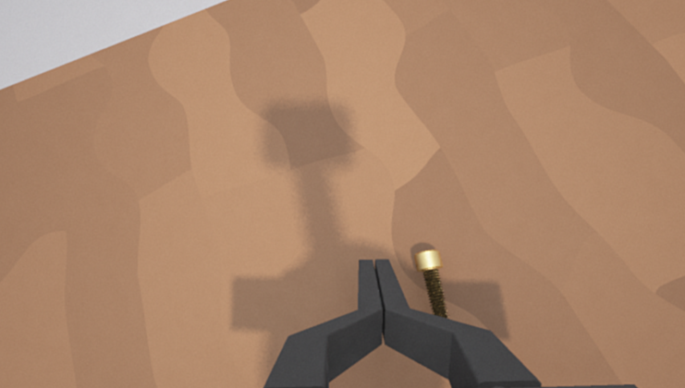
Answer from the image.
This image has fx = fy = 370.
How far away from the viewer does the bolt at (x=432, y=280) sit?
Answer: ~13.0 cm
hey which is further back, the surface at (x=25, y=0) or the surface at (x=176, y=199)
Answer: the surface at (x=25, y=0)
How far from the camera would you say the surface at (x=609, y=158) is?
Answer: ~14.6 cm
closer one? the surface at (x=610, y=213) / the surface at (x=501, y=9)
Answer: the surface at (x=610, y=213)
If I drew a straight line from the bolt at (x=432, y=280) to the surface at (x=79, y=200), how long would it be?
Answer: ~15.1 cm
